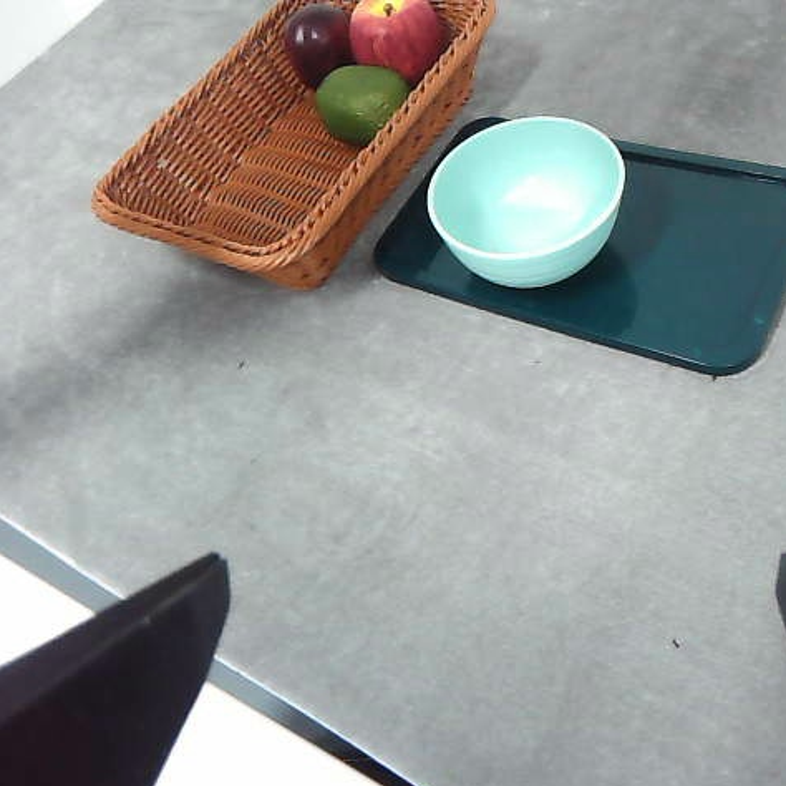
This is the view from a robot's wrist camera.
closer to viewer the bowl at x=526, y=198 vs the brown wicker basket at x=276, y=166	The bowl.
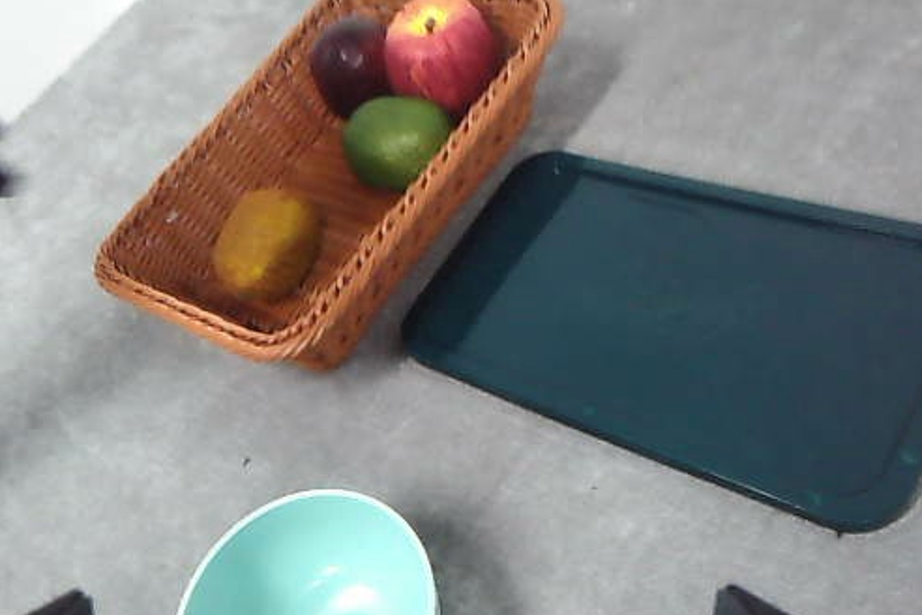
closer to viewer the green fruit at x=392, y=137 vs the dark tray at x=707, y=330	The dark tray.
